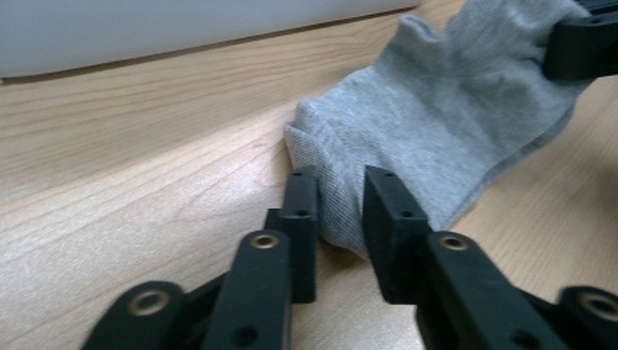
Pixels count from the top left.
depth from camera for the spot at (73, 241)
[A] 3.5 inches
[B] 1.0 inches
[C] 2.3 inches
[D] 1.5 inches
A
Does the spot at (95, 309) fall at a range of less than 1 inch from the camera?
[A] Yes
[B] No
B
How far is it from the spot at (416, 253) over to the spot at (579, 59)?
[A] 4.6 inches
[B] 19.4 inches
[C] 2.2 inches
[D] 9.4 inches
A
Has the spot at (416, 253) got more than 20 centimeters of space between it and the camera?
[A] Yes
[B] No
B
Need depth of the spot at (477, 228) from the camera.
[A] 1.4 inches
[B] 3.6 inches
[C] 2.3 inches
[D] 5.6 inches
D
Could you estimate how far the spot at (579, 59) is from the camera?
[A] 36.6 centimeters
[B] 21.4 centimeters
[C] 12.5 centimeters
C
